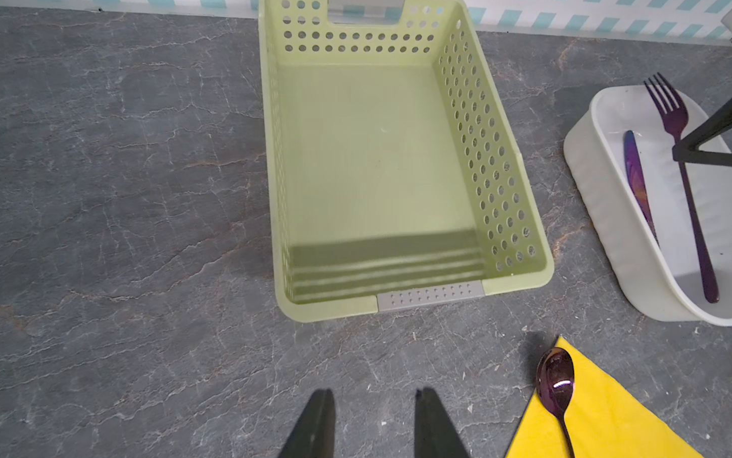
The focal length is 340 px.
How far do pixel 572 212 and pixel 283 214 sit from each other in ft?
1.057

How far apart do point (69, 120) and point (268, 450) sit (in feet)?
1.103

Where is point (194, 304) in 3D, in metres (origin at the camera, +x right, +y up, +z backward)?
(-0.144, -0.058, -0.289)

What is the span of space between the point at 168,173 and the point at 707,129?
49.9 cm

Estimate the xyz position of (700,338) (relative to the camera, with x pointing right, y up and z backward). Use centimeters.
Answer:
(35.6, -10.9, -35.4)

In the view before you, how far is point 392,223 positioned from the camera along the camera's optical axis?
0.338 meters

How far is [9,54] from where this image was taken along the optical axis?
0.340m

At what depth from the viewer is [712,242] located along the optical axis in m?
0.380

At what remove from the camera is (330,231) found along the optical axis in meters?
0.326

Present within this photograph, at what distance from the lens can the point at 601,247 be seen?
37.2 cm

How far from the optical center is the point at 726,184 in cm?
36.4

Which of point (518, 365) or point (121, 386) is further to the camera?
point (518, 365)

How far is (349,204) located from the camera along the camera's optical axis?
338 mm

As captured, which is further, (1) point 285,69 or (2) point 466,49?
(1) point 285,69

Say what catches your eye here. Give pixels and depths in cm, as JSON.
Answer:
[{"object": "green basket", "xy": [474, 134], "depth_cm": 34.2}]

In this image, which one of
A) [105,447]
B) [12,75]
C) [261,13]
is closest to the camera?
[105,447]

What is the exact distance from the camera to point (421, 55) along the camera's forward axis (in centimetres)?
40.0

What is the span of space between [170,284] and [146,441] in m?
0.107
